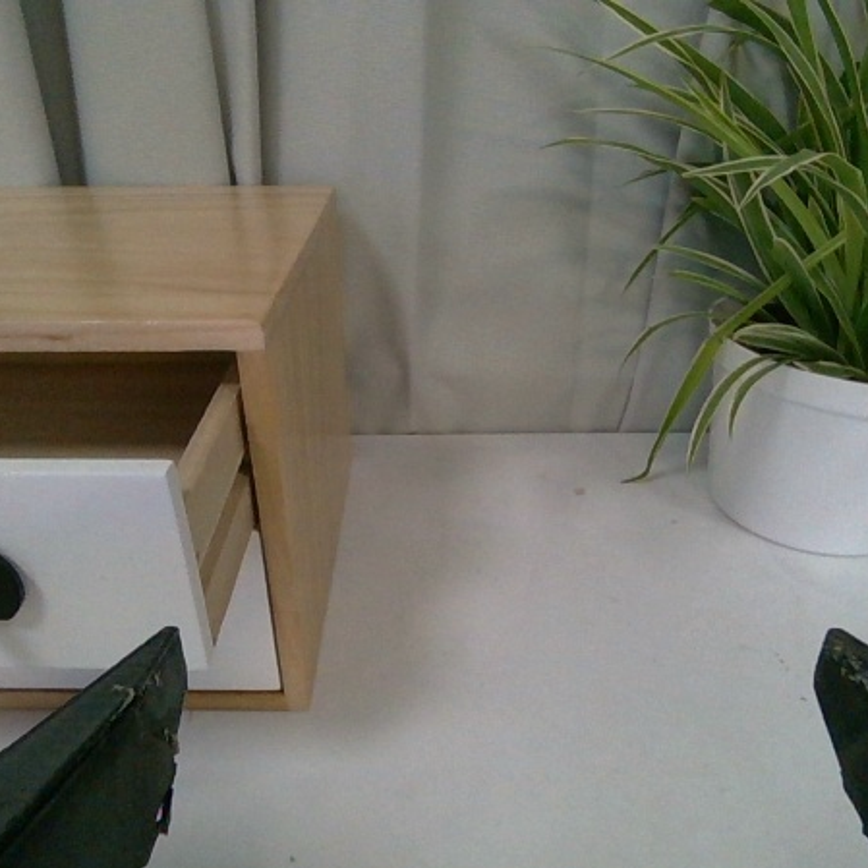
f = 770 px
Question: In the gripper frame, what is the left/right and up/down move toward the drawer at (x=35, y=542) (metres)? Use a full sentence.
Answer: The in-plane displacement from the gripper axis to the drawer at (x=35, y=542) amounts to 0.124 m to the left and 0.063 m down.

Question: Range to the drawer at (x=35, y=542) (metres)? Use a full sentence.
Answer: In this image, the depth of the drawer at (x=35, y=542) is roughly 0.229 m.

